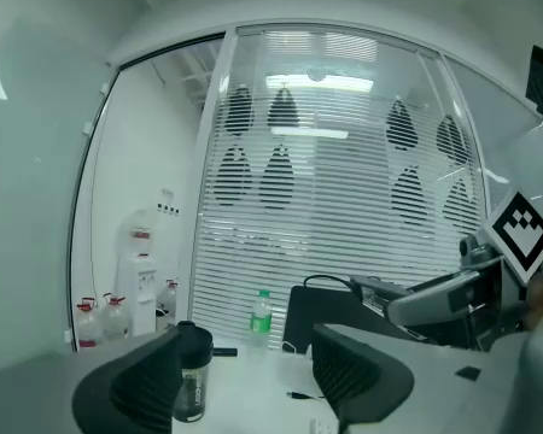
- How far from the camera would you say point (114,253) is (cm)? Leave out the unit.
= 124.1
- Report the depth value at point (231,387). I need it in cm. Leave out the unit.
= 32.1
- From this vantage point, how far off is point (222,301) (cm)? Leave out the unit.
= 59.8
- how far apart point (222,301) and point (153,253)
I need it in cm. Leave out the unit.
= 171.2
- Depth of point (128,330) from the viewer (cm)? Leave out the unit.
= 113.6
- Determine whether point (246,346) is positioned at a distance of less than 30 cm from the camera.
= no
